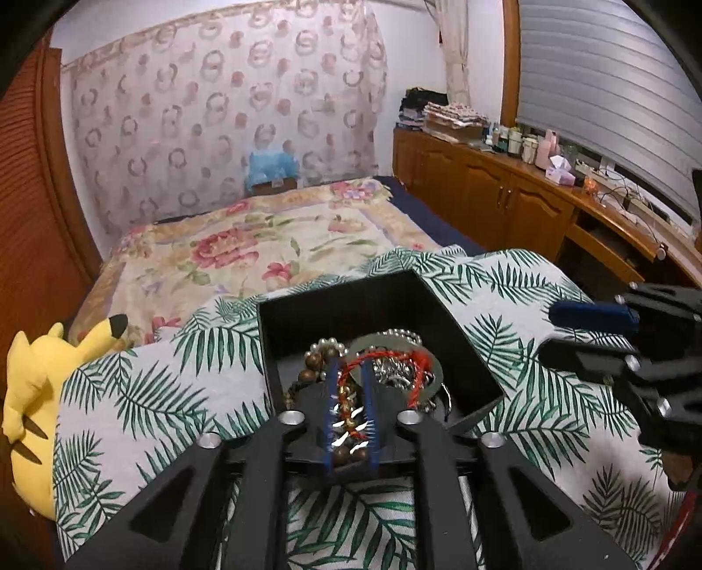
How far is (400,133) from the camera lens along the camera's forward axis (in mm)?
1789

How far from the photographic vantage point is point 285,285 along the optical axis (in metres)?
0.727

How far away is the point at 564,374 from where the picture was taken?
195mm

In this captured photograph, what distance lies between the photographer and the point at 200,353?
22.0cm

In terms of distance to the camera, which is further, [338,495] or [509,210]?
[509,210]

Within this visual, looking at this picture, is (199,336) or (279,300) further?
(199,336)

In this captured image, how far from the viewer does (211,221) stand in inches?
41.77

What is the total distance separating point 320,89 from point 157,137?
1159 millimetres

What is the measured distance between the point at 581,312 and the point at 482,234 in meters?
1.486

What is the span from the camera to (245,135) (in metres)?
1.491

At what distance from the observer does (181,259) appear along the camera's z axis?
855mm

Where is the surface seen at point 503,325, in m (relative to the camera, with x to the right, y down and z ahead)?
(0.157, 0.028, 0.245)

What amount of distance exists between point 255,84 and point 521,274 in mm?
1889

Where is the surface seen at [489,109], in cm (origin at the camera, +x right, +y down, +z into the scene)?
(96.9, -131.8, 135.2)

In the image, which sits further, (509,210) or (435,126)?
(435,126)

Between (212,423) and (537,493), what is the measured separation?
207mm

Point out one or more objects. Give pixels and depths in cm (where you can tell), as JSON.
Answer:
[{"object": "black box", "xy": [351, 302], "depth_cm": 21.3}, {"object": "beaded bracelet", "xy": [345, 421]}]

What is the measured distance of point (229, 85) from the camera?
1205mm
